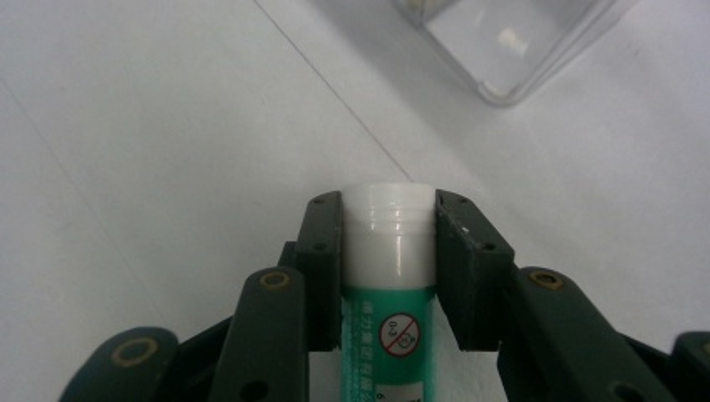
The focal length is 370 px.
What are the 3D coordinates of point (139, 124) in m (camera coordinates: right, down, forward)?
(-0.077, -0.027, 0.131)

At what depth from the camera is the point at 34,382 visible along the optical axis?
0.393 ft

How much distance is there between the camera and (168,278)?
0.122m

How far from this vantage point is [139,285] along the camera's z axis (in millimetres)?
122

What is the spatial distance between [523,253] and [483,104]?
2.04 inches

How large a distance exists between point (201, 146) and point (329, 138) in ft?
0.148

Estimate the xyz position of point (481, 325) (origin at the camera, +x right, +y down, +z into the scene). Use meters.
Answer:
(0.025, 0.025, 0.073)

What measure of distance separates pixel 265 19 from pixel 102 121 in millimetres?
70

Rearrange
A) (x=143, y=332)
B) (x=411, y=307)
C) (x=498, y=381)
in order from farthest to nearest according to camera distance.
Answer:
1. (x=498, y=381)
2. (x=411, y=307)
3. (x=143, y=332)

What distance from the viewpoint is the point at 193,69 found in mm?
133

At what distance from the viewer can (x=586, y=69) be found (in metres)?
0.125

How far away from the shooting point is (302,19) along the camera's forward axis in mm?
133

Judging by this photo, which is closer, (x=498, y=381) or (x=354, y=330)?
(x=354, y=330)

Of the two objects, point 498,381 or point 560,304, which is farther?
point 498,381

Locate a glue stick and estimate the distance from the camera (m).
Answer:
[389,252], 0.084 m

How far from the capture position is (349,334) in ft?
0.271

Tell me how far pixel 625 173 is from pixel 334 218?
101 mm

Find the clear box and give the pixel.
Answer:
(518,42)

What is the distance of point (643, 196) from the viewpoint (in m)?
0.118
